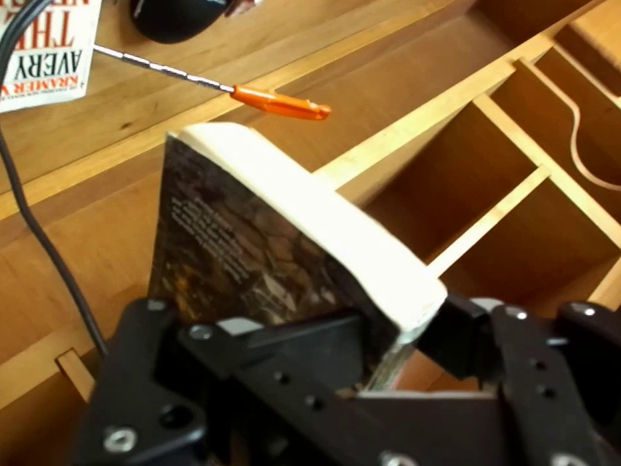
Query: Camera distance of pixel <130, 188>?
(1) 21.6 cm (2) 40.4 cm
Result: 2
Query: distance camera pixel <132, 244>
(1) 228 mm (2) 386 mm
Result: 2
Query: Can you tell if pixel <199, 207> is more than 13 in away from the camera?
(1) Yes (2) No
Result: 2
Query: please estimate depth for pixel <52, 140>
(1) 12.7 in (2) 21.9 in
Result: 1
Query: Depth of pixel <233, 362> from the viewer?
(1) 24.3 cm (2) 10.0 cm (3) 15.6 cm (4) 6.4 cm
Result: 2
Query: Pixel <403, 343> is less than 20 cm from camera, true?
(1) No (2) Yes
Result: 2
